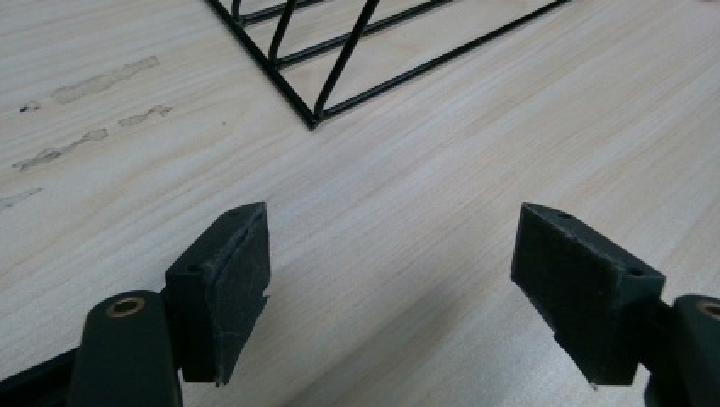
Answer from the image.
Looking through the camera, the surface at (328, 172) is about 13.9 centimeters away.
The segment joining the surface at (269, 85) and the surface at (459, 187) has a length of 8.8 centimeters.
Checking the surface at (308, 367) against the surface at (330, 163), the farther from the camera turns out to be the surface at (330, 163).
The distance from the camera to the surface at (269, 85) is 15.4 centimeters.
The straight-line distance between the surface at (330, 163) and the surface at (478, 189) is 5.8 centimeters.
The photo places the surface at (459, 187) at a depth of 14.3 centimeters.
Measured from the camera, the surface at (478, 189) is 14.4 centimeters away.
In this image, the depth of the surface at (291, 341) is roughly 11.1 centimeters.
